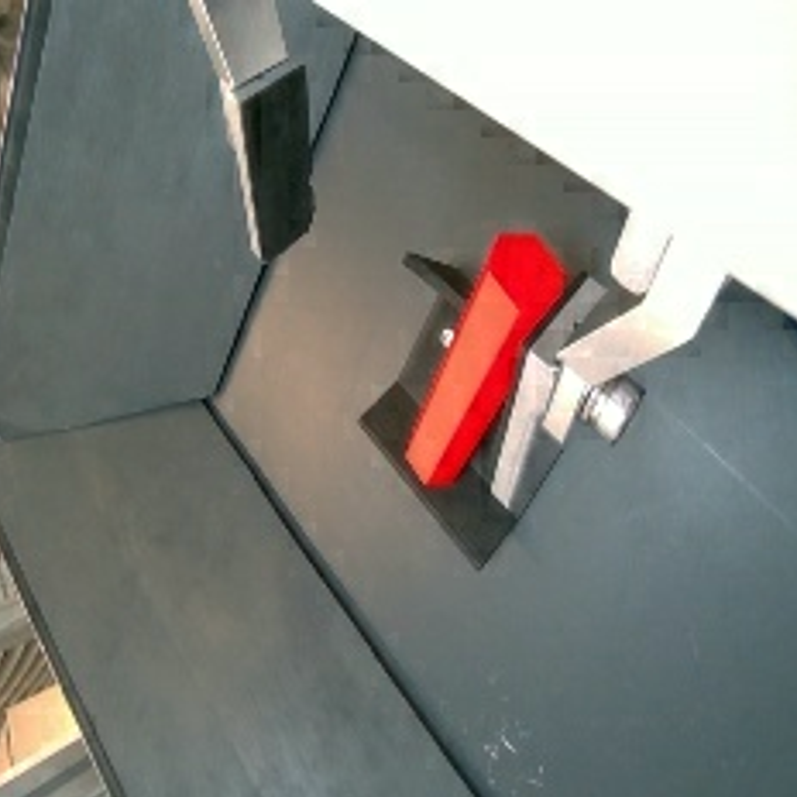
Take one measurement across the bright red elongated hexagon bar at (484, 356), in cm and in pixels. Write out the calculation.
Actual span ≈ 15.0 cm
Endpoints: (422, 481), (542, 242)
Span in the image = √((542 − 422)² + (481 − 242)²) = 267 px
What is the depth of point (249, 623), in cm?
45.6
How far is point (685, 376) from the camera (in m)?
0.32
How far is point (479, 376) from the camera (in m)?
0.28
